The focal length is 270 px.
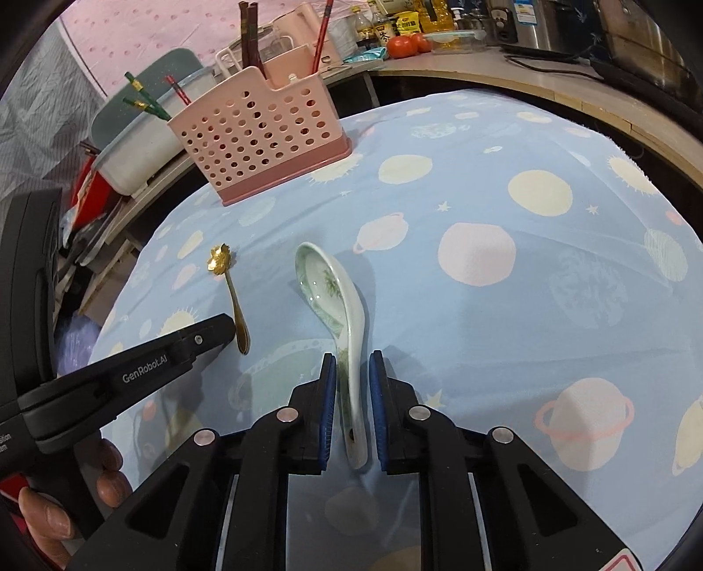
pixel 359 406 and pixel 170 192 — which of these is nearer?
pixel 359 406

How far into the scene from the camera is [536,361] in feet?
0.325

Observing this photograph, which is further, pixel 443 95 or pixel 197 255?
pixel 443 95

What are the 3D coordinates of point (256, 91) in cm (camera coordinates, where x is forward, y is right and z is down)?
(20.8, -9.9, -20.9)

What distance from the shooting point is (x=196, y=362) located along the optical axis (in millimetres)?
170

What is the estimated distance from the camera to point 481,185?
0.577ft

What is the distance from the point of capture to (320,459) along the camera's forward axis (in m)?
0.063

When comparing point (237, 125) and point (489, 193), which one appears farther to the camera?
point (237, 125)

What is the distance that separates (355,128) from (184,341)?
34.5 centimetres

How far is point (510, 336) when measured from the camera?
111 mm

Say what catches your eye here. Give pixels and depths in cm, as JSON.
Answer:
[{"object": "glazed ceramic spoon", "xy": [338, 308], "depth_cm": 15.0}]

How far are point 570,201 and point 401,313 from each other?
149 mm

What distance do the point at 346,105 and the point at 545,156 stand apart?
60.9 cm

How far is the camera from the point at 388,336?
0.134m

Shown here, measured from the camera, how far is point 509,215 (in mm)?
151

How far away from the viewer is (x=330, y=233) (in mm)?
199

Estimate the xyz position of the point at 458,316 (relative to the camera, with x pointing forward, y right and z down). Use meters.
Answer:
(0.127, 0.051, 0.010)

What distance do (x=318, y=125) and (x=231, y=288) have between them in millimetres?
196
